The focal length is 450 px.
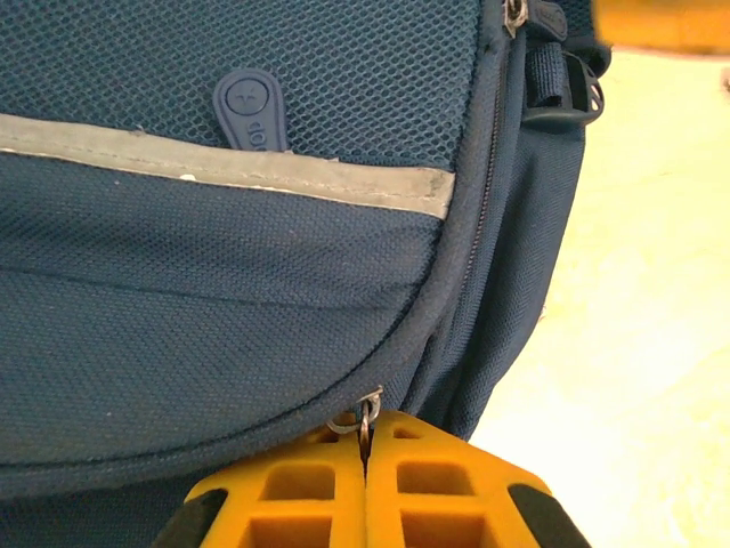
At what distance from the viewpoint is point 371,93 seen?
94mm

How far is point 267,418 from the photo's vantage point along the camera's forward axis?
2.91 inches

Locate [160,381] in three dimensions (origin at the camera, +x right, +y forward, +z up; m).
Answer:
(-0.035, 0.077, -0.019)

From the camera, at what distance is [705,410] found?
0.206 m

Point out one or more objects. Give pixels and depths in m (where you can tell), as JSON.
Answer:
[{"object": "student bag", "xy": [229, 297], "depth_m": 0.085}, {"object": "small metal zipper pull ring", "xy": [363, 421]}]

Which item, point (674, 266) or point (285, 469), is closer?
point (285, 469)

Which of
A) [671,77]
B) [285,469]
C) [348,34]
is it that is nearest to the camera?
[285,469]

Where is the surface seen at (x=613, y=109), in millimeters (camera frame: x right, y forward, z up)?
(135, 235, 87)

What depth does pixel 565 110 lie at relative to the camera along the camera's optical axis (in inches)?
6.14

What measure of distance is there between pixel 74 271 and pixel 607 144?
0.242 metres

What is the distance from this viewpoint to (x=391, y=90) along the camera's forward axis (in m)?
0.095

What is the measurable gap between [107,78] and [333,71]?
0.044m

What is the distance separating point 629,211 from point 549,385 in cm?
10.1

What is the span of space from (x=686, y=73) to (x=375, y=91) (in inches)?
10.13

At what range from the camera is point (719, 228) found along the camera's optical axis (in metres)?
0.234

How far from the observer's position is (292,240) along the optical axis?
0.084 metres

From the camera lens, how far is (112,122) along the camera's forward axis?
8.4 cm

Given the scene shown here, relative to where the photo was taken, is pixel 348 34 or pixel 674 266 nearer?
pixel 348 34
